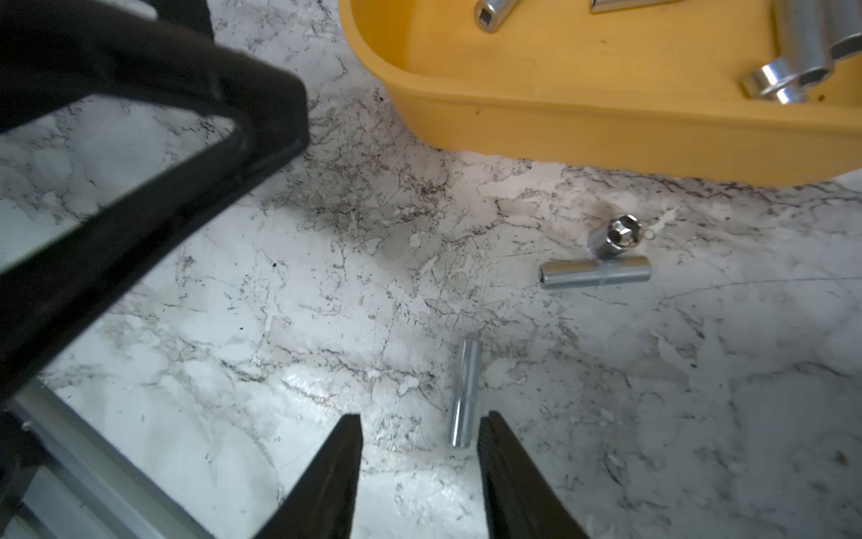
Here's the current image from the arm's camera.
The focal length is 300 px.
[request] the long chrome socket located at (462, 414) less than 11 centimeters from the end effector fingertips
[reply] Yes.
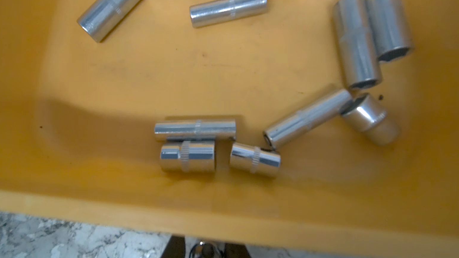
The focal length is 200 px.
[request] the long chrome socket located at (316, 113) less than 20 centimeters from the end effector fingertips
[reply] Yes.
